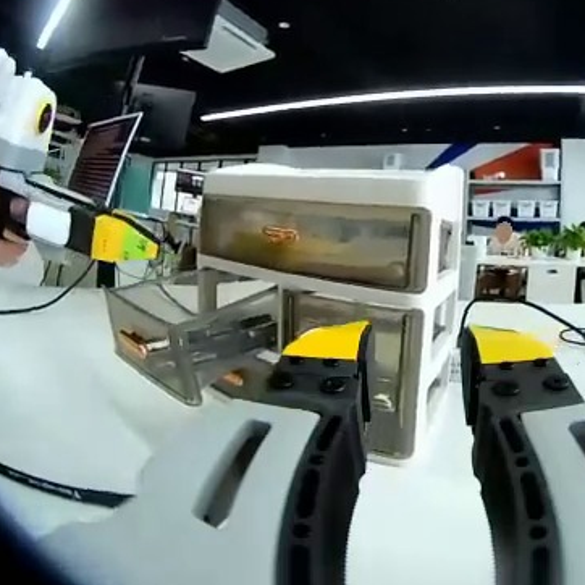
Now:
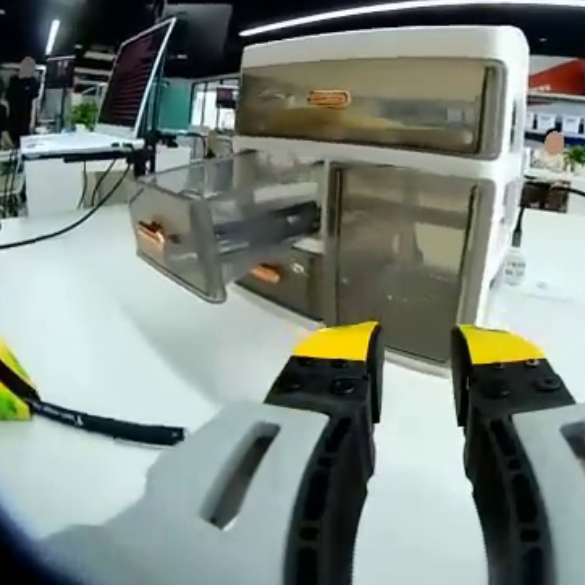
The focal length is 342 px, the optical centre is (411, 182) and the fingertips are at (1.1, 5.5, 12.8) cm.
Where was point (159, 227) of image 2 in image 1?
[140, 339]
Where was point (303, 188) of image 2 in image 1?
[260, 303]
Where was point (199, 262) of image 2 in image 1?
[176, 370]
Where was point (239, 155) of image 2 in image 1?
[203, 272]
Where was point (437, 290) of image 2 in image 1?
[384, 388]
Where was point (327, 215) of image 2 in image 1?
[282, 332]
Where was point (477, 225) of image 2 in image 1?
[409, 347]
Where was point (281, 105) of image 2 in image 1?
[240, 234]
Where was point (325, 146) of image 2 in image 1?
[278, 274]
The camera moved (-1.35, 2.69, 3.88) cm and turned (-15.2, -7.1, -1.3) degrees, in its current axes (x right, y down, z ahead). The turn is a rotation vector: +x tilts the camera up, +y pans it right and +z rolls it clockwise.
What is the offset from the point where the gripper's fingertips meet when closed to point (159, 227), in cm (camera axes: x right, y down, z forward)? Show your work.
In image 1: (140, 339)
Lens distortion: too large to triangulate
Depth ≈ 15.0 cm
Right of the camera ≈ -13.9 cm
Down from the camera ≈ 2.5 cm
Offset = (right, down, depth) - fingertips = (-13.9, 2.5, 15.0) - (1.1, 5.5, 12.8) = (-15.0, -3.0, 2.2) cm
Is that point where the fingertips would close? no
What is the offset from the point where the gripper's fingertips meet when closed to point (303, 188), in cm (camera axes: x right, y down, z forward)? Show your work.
In image 1: (260, 303)
Lens distortion: too large to triangulate
Depth ≈ 23.8 cm
Right of the camera ≈ -7.8 cm
Down from the camera ≈ 0.4 cm
Offset = (right, down, depth) - fingertips = (-7.8, 0.4, 23.8) - (1.1, 5.5, 12.8) = (-8.9, -5.1, 11.0) cm
Is that point where the fingertips would close? no
